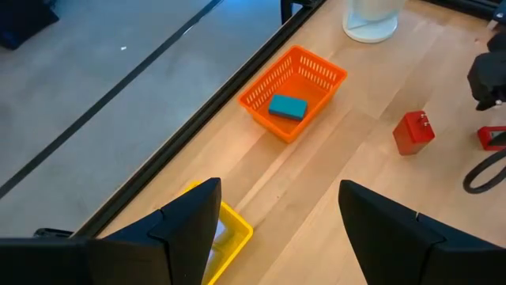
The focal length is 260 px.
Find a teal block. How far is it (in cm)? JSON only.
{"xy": [288, 107], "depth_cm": 43.8}
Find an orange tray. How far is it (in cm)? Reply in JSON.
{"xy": [303, 77], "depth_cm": 48.2}
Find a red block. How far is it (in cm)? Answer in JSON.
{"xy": [413, 134], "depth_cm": 35.6}
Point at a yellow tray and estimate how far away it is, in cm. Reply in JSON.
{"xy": [231, 220], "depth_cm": 36.2}
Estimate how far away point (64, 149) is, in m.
1.563
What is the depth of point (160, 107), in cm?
161.2
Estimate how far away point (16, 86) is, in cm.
187.0
